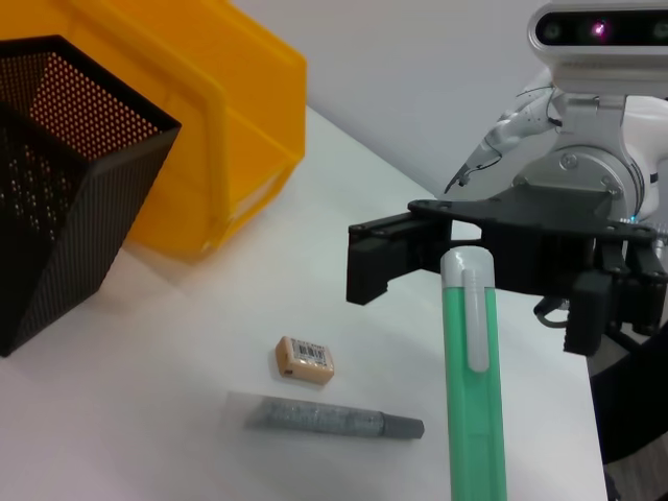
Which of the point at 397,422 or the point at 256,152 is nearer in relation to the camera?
the point at 397,422

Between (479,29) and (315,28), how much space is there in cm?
18.4

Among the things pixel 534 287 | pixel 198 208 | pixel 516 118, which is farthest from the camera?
pixel 516 118

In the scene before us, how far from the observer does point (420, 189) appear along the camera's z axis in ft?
2.43

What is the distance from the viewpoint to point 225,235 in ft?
1.27

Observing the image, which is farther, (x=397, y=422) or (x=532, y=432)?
(x=532, y=432)

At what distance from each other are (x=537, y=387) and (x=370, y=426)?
0.738 ft

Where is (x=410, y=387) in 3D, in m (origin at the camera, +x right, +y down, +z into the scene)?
(0.057, 0.091, 0.429)

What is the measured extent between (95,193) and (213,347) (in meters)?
0.13

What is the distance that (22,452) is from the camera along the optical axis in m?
0.25

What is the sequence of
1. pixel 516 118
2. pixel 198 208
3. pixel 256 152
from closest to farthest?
pixel 198 208
pixel 256 152
pixel 516 118

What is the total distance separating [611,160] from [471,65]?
1.420 feet

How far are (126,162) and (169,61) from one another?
0.09 m

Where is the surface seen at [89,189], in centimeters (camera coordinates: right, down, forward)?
(-9.0, -2.4, 24.2)

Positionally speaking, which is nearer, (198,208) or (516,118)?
(198,208)

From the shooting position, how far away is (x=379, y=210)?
24.89 inches

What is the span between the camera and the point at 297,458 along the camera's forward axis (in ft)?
1.08

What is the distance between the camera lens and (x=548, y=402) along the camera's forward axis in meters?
0.52

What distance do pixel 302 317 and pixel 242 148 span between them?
133mm

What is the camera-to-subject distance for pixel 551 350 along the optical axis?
59.6 cm

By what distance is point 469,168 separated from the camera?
1.99m

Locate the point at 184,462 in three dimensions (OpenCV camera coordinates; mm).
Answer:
(-64, 95, 290)

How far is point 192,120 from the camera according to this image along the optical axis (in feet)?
1.10
